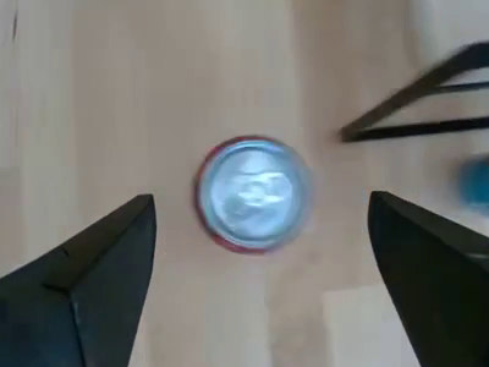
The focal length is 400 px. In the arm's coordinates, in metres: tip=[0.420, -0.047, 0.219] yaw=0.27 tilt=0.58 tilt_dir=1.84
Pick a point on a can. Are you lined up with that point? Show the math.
Can: pixel (253, 193)
Spot straight below the gripper: (244, 229)
Gap right in the picture ≈ 0.005 m
Gap up in the picture ≈ 0.018 m
Picture right, in the arm's axes = (cos(yaw), sin(yaw)) = (cos(0.27), sin(0.27)) = (0.964, 0.267)
Picture up, in the arm's axes = (-sin(yaw), cos(yaw)) = (-0.267, 0.964)
Move = gap right × picture right + gap up × picture up = 0.005 × (0.964, 0.267) + 0.018 × (-0.267, 0.964) = (0.000, 0.019) m
Goal = tip + move = (0.420, -0.047) + (0.000, 0.019) = (0.420, -0.028) m
Length of the move = √(0.000² + 0.019²) = 0.019 m
Lined up (within 0.02 m)? 0.019 < 0.02, so yes
